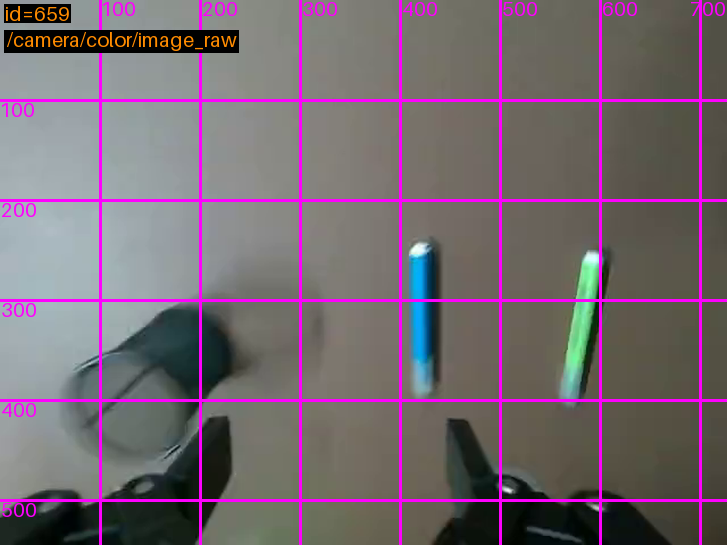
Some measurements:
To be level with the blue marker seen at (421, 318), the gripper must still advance 0.215 m.
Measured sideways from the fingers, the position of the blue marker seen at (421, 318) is 0.056 m to the right.
